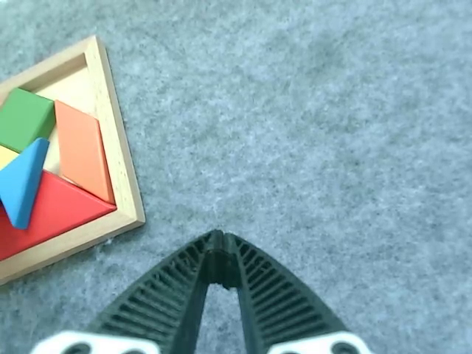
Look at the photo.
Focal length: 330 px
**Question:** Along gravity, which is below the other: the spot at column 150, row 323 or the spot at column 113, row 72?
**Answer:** spot at column 113, row 72

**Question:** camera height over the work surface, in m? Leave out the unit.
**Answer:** 0.149

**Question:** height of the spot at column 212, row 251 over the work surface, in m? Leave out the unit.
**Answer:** 0.042

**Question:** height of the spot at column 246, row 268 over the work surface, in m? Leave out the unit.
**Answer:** 0.044

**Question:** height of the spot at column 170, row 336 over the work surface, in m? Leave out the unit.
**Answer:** 0.070

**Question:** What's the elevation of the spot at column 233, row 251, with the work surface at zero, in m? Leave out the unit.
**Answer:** 0.038

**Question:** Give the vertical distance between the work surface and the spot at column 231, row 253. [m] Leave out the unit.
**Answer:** 0.038

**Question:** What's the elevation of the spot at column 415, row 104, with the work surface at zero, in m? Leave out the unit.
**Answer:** 0.000

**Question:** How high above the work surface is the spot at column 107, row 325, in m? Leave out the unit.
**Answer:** 0.072

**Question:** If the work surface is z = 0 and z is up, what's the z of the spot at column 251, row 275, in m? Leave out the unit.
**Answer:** 0.047

